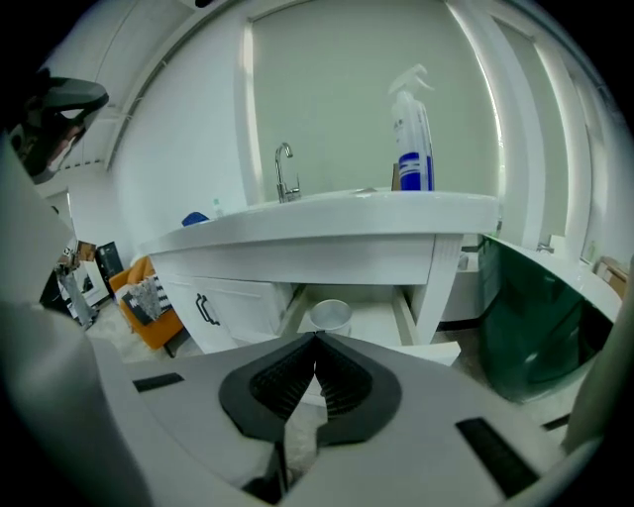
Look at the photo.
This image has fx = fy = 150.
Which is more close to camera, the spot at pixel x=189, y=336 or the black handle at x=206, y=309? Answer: The black handle at x=206, y=309, I think.
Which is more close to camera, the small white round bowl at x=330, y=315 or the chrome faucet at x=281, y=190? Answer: The small white round bowl, I think.
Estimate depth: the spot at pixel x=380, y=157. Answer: 65.5 centimeters from the camera.
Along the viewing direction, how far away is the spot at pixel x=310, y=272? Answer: 26.2 centimeters.
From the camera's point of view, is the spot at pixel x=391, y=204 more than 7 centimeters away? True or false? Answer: True.
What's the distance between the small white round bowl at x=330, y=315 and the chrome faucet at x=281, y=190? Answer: The distance is about 54.9 centimeters.
